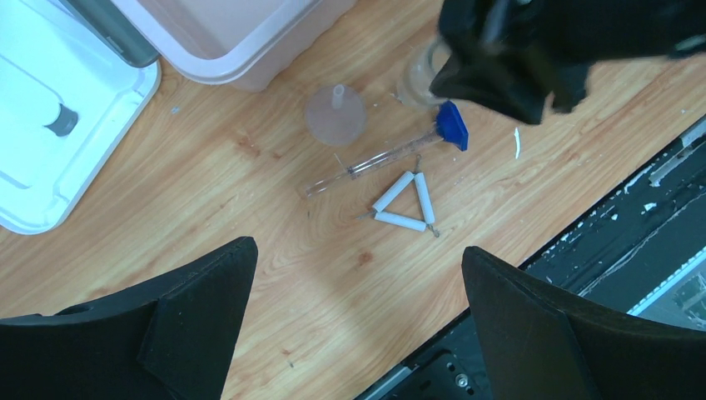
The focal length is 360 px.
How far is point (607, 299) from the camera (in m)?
0.405
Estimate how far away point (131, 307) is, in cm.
7.5
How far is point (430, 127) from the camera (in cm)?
38.4
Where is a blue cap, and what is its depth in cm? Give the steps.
Pixel: (452, 131)
Opposite edges: (439, 134), (463, 122)
Size in the image = sqrt((463 - 439)^2 + (134 - 122)^2) = 27 px
True size: about 2.6 cm
Depth = focal length * true size / size in the image = 360 * 2.6 / 27 = 34.7 cm
